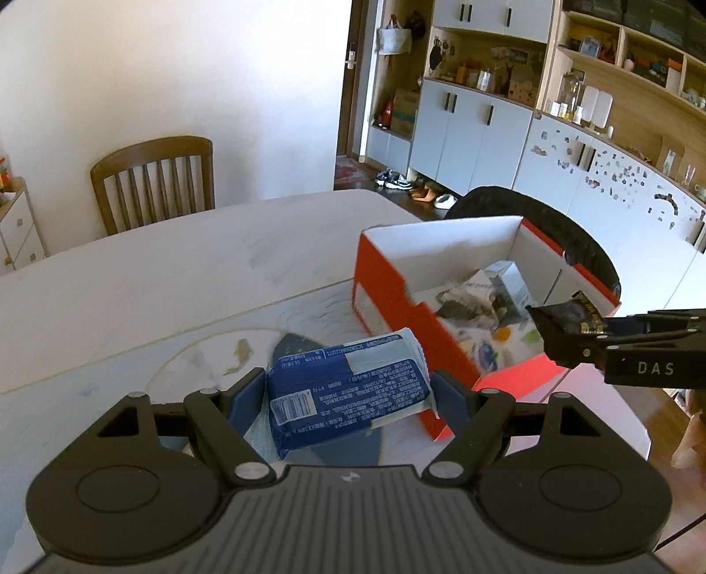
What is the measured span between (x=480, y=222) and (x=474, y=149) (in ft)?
6.521

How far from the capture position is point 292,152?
49.81 inches

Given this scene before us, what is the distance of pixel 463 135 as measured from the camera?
2073 millimetres

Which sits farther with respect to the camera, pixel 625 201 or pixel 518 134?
pixel 518 134

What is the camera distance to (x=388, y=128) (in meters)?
2.721

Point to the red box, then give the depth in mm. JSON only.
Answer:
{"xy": [388, 305], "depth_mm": 334}

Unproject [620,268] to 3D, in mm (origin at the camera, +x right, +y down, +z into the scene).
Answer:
(1526, -150, 1405)

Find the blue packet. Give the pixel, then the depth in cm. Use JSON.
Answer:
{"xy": [349, 391], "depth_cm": 13.6}

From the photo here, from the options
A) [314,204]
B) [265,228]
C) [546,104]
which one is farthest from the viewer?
[546,104]

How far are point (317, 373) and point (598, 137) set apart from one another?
2.014 meters

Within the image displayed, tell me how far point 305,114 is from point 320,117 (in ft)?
0.234

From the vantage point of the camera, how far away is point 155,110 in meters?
0.860

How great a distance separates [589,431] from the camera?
0.213ft

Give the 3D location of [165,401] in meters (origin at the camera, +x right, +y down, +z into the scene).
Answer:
(-0.190, 0.109, 0.290)

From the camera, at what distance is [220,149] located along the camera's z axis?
109.3 cm

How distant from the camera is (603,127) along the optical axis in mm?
1387

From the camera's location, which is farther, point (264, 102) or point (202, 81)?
point (264, 102)

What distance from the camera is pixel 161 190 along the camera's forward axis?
1031 mm

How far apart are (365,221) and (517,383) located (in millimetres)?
419
